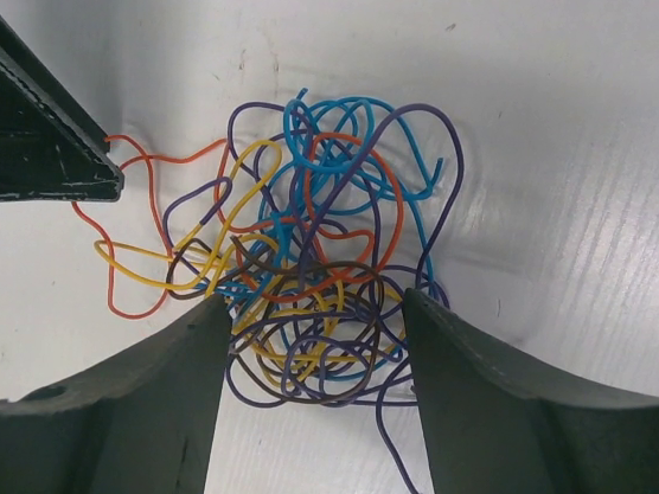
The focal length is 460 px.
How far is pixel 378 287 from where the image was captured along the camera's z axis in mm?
172

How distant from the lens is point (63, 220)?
0.791 ft

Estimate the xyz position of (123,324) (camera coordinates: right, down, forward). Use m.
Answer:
(-0.105, 0.039, 0.234)

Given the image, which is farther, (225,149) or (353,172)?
(225,149)

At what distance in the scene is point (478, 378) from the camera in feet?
0.27

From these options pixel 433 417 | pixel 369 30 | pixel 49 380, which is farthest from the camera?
pixel 49 380

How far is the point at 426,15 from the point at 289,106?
0.06 meters

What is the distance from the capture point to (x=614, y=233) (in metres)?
0.15

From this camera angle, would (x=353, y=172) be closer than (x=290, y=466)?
Yes

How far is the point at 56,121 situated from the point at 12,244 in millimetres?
138

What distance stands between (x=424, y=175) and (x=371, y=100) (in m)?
0.04

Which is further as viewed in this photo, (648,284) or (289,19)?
(289,19)

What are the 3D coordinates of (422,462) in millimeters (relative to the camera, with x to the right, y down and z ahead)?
(37, 87, 186)

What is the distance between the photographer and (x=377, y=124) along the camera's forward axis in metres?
0.18

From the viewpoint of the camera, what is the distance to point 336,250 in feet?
0.60

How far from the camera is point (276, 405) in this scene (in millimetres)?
205

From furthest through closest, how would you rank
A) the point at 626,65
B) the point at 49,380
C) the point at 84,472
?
the point at 49,380 → the point at 626,65 → the point at 84,472

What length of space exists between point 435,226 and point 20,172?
0.15m

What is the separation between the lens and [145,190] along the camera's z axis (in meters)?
0.22

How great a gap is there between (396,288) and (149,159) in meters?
0.13

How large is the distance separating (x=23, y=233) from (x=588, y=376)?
0.28m

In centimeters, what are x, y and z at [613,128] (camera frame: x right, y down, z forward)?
(9.2, -3.9, 15.1)

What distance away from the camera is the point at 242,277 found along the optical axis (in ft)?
0.59
